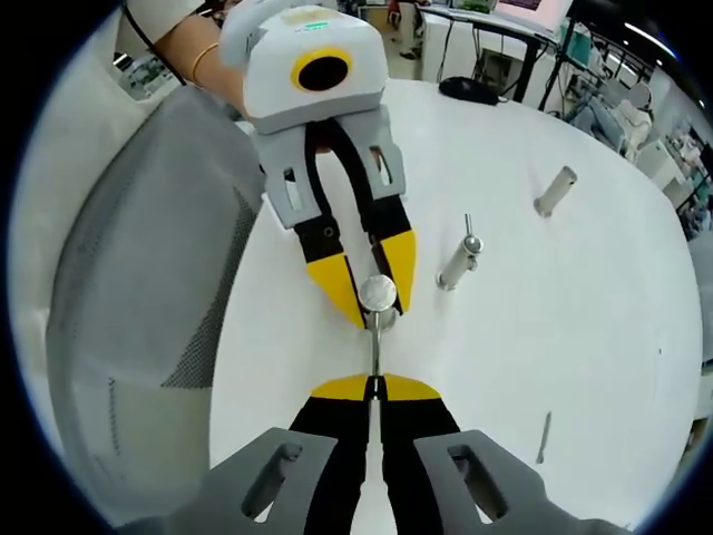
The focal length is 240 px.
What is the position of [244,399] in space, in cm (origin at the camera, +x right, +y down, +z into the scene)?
(-10.2, 10.5, 15.4)

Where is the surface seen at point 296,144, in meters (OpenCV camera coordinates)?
(-0.040, -0.072, 0.115)

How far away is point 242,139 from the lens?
0.678 ft

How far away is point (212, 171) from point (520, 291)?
31.6cm

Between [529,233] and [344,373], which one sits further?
[529,233]

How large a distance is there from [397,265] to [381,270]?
14mm

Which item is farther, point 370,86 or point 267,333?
point 267,333

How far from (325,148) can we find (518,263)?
19.1 centimetres

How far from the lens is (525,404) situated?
140mm

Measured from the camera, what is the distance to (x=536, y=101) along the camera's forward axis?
3.678 feet

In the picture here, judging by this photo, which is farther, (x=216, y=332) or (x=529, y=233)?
(x=216, y=332)

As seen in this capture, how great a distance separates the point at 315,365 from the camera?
165 mm

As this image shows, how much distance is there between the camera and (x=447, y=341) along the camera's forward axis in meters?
0.17

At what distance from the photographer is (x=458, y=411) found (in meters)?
0.14

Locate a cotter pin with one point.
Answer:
(377, 352)

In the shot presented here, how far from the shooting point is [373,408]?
154mm

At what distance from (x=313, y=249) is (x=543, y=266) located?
20.8cm

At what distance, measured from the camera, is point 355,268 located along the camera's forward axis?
7.64 inches
